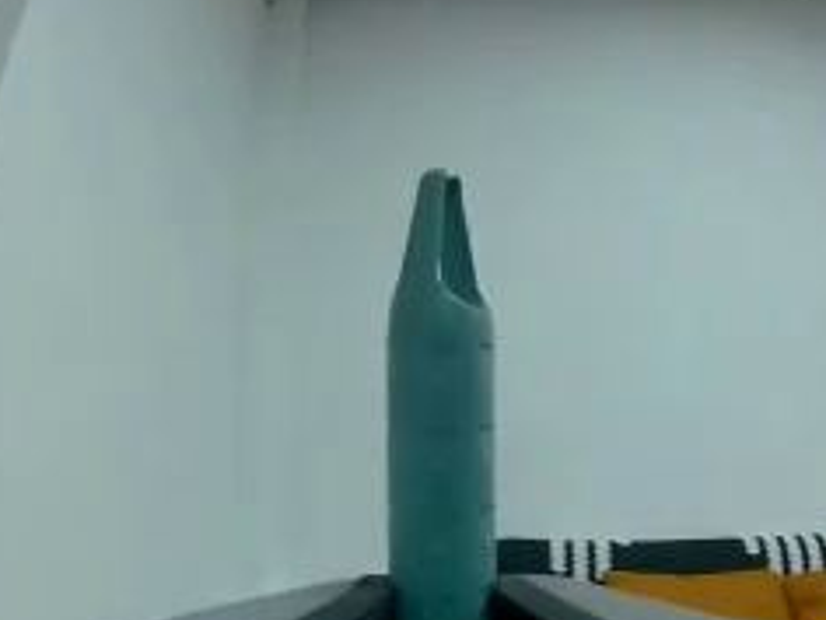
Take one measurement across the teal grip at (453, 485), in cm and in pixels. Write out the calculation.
True size ≈ 1.8 cm
Edge pixels: (390, 485), (491, 485)
Size in the image = 491 - 390 = 101 px
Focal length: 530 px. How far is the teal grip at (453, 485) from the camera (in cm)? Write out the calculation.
Distance from the camera = focal length · true size / size in the image = 530 · 1.8 / 101 = 9.4 cm
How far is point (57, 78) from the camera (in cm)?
93.2
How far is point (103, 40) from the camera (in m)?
1.04
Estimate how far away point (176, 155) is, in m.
1.36
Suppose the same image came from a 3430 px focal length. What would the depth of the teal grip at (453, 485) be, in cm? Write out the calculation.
Distance from the camera = focal length · true size / size in the image = 3430 · 1.8 / 101 = 61.1 cm
